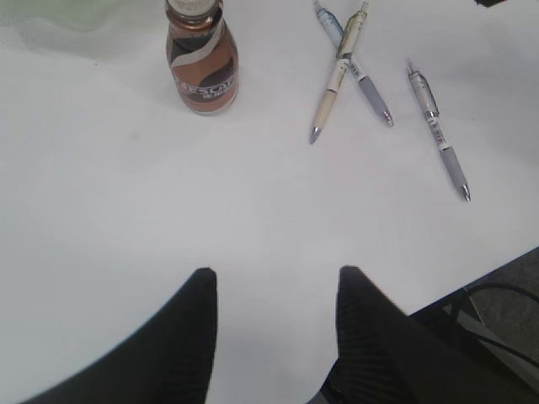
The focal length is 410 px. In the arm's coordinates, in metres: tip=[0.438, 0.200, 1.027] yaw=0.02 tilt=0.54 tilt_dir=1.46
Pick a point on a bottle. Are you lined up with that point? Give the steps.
Bottle: at (200, 45)
Going straight down, the gripper lands at: (250, 270)
Gap right in the picture ≈ -0.042 m
Gap up in the picture ≈ 0.159 m
Picture right, in the arm's axes = (cos(yaw), sin(yaw)) = (cos(0.02), sin(0.02)) = (1.000, 0.020)
Picture up, in the arm's axes = (-sin(yaw), cos(yaw)) = (-0.020, 1.000)
Move = gap right · picture right + gap up · picture up = -0.042 · (1.000, 0.020) + 0.159 · (-0.020, 1.000) = (-0.045, 0.158) m
Goal = tip + move = (0.438, 0.200) + (-0.045, 0.158) = (0.393, 0.358) m
Length of the move = √((-0.045)² + 0.158²) = 0.164 m
Lined up (within 0.02 m)? 0.164 ≥ 0.02, so no
